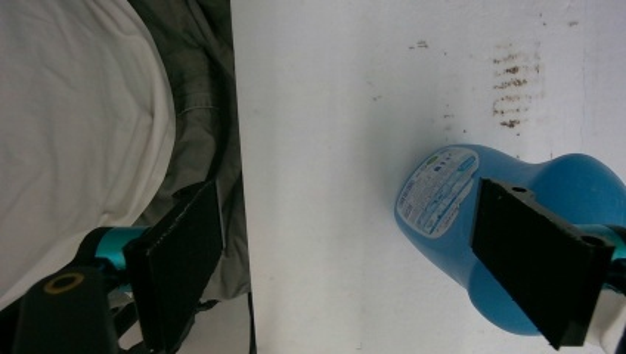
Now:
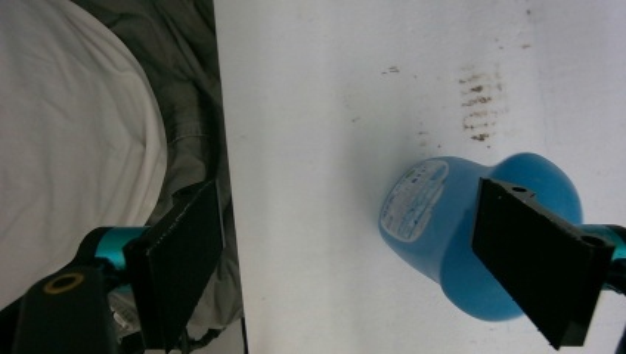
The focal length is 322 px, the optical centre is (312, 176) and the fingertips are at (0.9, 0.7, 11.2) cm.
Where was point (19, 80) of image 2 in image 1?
[16, 43]
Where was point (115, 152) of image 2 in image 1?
[123, 123]
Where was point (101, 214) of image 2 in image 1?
[108, 188]
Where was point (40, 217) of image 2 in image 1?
[45, 192]
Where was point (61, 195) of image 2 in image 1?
[66, 169]
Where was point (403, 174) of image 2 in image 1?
[424, 160]
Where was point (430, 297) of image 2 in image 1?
[441, 286]
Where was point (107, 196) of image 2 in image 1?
[114, 170]
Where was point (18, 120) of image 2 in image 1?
[17, 88]
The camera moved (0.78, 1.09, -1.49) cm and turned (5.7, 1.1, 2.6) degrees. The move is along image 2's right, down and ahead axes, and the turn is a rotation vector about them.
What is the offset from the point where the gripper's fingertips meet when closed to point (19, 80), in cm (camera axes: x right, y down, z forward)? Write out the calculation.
Match in image 1: (16, 43)
Lens distortion: small
With the camera's turn undone = (16, 43) rotated by (-5.7, -1.1, -2.6) degrees = (10, 90)
Disparity in y = 90 - 80 = 10 px
Pixels from centre = 90 - 176 = -86 px
Depth = (focal length * move down - pixels from centre * move ahead) / disparity = (322 * 1.09 - (-86) * (-1.49)) / 10 = (350.98 - 128.14) / 10 = 222.84 / 10 = 22.3 cm
Right of the camera = (x - centre x) * depth / focal length = (19 - 312) * 22.3 / 322 = -20.3 cm
Down from the camera = (y - centre y) * depth / focal length = (80 - 176) * 22.3 / 322 = -6.6 cm
Offset = (right, down, depth) - fingertips = (-20.3, -6.6, 22.3) - (0.9, 0.7, 11.2) = (-21.2, -7.3, 11.1) cm
Between the fingers? no
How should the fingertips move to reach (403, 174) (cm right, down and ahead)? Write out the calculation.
Match in image 1: (424, 160)
Lens distortion: small
With the camera's turn undone = (424, 160) rotated by (-5.7, -1.1, -2.6) degrees = (417, 187)
Disparity in x = 417 - 403 = 14 px
Pixels from centre = 417 - 312 = 105 px
Depth = (focal length * move right - pixels from centre * move ahead) / disparity = (322 * 0.78 - 105 * (-1.49)) / 14 = (251.16 - (-156.45)) / 14 = 407.61 / 14 = 29.1 cm
Right of the camera = (x - centre x) * depth / focal length = (403 - 312) * 29.1 / 322 = 8.2 cm
Down from the camera = (y - centre y) * depth / focal length = (174 - 176) * 29.1 / 322 = -0.2 cm
Offset = (right, down, depth) - fingertips = (8.2, -0.2, 29.1) - (0.9, 0.7, 11.2) = (7.3, -0.9, 17.9) cm
Between the fingers? no
